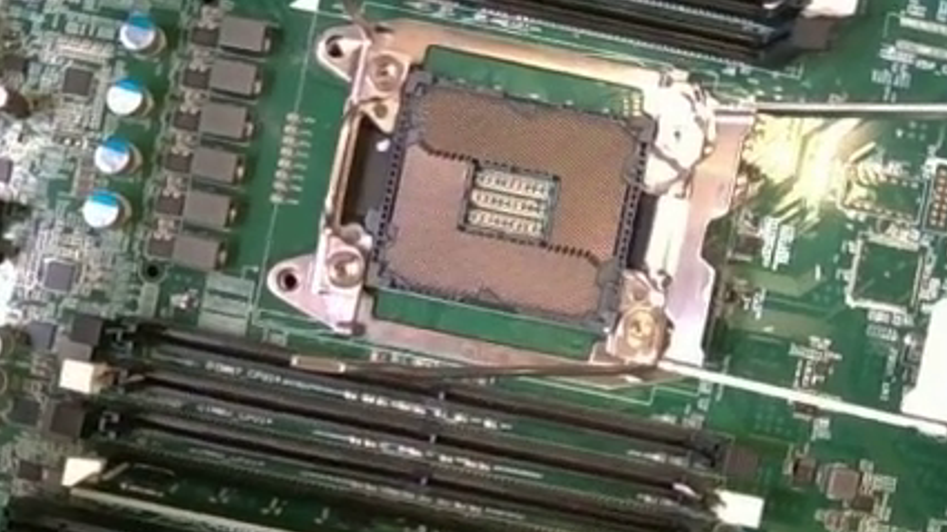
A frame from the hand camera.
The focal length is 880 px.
Q: What width must the gripper clear to close on the CPU socket seen at <524, 199>? (Unit: cm) Number only.
A: 6
Q: please estimate depth for the CPU socket seen at <524, 199>
(Unit: cm) Number only.
A: 21
